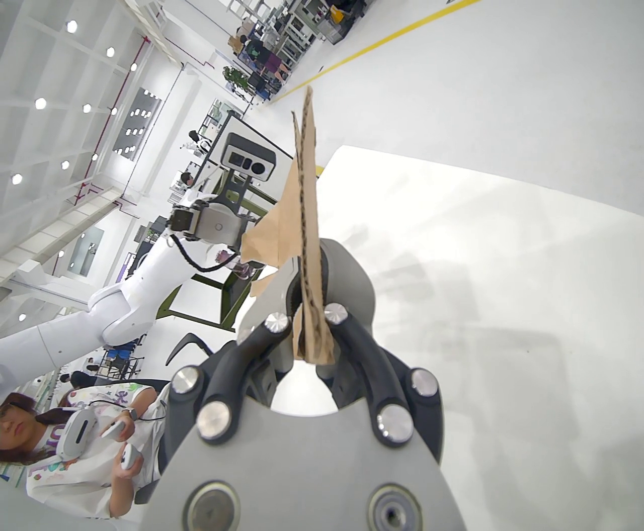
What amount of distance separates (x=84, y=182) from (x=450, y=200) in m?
7.55

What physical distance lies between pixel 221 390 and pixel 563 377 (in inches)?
9.38

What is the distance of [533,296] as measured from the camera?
0.20 m

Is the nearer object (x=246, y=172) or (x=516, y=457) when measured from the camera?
(x=516, y=457)

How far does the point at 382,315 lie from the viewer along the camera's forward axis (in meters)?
0.32

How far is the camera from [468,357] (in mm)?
218

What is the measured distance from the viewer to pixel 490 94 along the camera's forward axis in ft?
3.16

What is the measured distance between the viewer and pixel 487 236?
9.71 inches

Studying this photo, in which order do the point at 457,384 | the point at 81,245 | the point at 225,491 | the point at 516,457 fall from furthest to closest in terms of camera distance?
the point at 81,245 → the point at 457,384 → the point at 516,457 → the point at 225,491

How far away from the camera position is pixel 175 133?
4752 mm

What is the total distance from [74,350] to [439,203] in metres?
0.68

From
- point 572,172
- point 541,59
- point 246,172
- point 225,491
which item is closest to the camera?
point 225,491

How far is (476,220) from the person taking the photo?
26.3 cm

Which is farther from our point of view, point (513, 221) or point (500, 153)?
point (500, 153)

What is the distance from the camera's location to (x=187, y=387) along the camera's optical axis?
6.7 centimetres

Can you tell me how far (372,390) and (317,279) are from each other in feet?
0.14

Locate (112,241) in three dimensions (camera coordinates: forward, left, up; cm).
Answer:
(531.3, 469.7, 24.9)

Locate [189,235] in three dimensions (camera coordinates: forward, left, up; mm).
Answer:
(280, 149, 20)

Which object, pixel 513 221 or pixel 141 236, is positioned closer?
pixel 513 221

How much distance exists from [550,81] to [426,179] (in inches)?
39.02

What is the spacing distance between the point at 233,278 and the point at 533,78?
1.60 meters

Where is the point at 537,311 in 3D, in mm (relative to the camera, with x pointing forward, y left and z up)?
(189, -186, -50)

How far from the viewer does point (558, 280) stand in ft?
0.60
